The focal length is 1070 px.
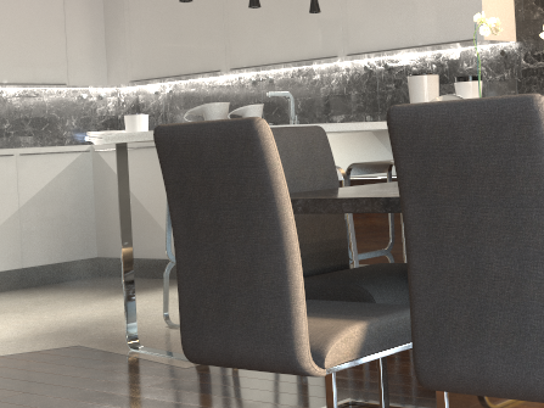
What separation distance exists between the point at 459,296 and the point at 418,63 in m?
5.18

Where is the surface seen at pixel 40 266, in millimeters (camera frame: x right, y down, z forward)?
(-1624, 431, 8269)

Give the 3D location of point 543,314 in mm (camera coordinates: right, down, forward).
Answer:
(479, 201, 1882)

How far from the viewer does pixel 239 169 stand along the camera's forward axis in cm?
237

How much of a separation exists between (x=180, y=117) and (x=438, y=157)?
6.94 meters

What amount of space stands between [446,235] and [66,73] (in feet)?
22.9

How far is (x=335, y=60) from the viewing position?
24.0 ft

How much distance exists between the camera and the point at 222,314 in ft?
8.20

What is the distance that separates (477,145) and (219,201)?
2.39 ft

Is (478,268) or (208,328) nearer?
(478,268)

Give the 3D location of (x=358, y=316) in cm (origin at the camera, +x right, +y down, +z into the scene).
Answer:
(20, 26, 256)

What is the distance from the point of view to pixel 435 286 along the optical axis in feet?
6.73

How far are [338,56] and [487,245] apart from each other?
17.3ft

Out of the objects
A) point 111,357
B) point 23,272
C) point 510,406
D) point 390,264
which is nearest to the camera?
point 510,406

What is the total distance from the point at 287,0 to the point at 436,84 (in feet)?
4.98

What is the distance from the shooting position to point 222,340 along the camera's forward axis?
251cm

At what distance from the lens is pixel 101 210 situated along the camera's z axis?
27.8 ft

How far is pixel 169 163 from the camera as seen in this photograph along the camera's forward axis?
253 cm

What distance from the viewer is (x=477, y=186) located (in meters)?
1.93

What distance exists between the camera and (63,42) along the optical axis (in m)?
8.64

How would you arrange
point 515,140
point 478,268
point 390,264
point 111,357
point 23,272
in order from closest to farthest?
point 515,140
point 478,268
point 390,264
point 111,357
point 23,272

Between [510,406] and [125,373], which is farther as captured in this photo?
[125,373]

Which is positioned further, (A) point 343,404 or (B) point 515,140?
(A) point 343,404
